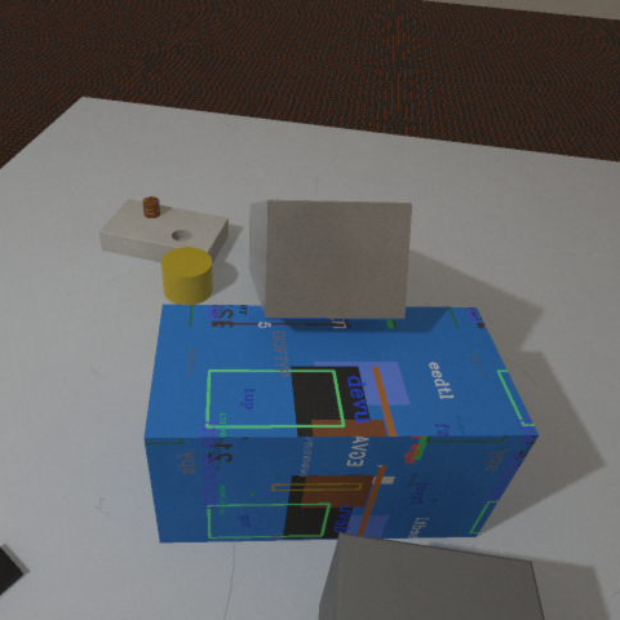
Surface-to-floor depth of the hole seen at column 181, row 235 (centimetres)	0.7
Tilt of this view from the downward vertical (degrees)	49
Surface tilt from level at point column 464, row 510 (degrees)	90
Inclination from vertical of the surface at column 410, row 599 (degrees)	90
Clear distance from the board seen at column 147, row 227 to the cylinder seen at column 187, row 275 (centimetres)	0.5
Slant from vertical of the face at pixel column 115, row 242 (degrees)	1
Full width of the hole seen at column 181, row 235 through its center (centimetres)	1.3
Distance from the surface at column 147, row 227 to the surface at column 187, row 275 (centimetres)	6.4
